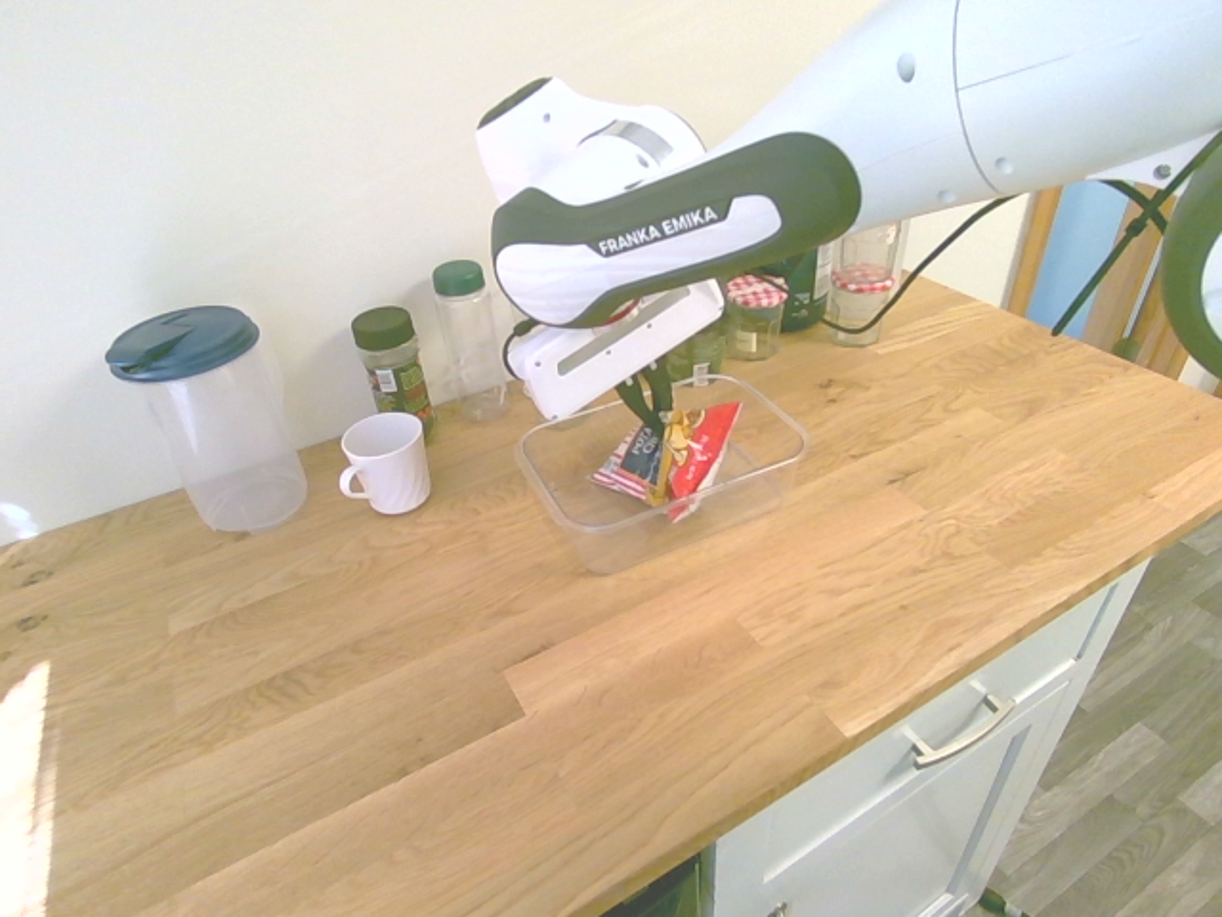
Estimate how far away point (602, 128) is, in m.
0.52
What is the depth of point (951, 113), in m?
0.33
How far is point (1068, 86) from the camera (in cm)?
30.0
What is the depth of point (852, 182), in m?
0.36
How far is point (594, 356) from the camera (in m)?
0.68
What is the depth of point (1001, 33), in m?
0.31
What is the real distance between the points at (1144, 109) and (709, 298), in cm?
42.1
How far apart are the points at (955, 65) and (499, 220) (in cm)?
27.7
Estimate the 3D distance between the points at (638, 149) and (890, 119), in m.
0.20
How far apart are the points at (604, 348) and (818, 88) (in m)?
0.34
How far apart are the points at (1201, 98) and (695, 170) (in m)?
0.21
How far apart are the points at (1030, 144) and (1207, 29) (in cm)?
6.6
